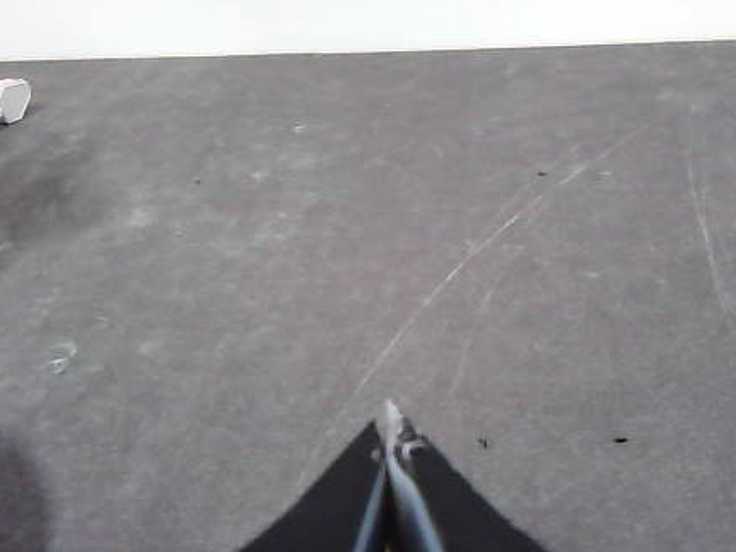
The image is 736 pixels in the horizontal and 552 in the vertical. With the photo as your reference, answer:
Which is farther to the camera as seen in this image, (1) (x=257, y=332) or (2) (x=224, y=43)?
(2) (x=224, y=43)

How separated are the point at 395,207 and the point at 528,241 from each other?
89 millimetres

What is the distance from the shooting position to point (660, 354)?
34.2 cm

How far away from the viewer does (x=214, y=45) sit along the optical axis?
0.78m

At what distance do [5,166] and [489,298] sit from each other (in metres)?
0.37

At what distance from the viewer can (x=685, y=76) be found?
2.159 feet

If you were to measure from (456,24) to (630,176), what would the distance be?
1.055 feet

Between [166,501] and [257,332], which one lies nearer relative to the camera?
[166,501]

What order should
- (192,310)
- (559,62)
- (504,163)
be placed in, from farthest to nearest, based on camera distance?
(559,62) > (504,163) > (192,310)

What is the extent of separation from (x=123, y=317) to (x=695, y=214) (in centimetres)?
32.6

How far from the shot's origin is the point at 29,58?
0.79 m

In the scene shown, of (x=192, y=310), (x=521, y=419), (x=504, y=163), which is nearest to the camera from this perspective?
(x=521, y=419)

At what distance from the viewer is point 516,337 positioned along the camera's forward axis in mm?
358

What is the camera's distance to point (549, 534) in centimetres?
26.3

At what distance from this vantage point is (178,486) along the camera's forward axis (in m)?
0.29

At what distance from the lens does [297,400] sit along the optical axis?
329mm

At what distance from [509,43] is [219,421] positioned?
560mm

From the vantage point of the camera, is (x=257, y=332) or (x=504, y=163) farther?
(x=504, y=163)

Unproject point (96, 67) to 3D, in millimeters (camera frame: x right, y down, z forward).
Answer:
(-261, -201, 757)

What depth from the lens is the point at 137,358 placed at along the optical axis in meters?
0.36

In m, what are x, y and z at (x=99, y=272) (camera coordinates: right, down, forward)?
(-0.146, -0.002, 0.427)

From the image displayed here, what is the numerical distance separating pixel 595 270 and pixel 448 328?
0.307 feet

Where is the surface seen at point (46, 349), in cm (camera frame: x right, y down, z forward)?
(-15.1, 3.5, 36.9)
